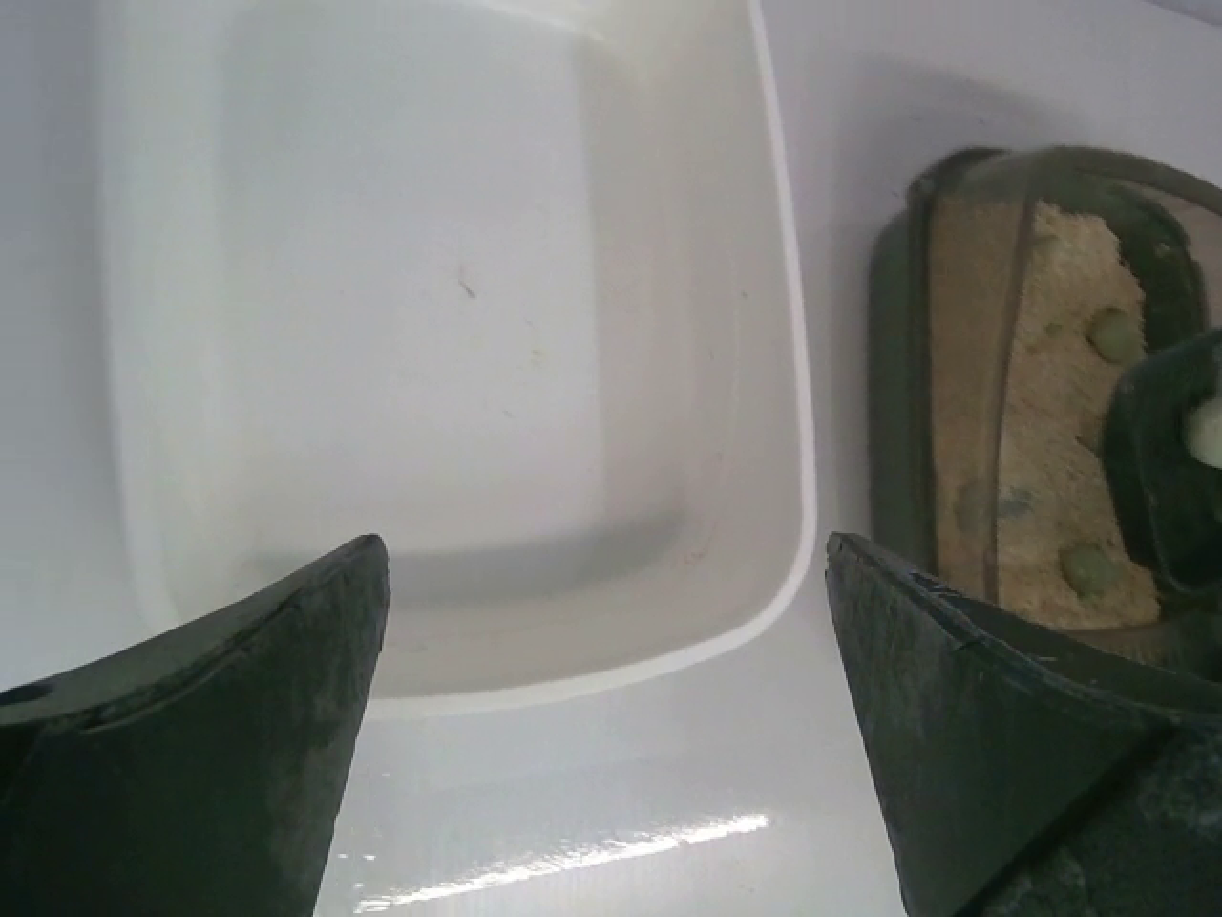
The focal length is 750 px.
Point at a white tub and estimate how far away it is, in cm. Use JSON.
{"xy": [451, 266], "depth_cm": 36.8}
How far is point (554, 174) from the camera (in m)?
0.394
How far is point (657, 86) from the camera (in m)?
0.410
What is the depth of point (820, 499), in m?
0.442
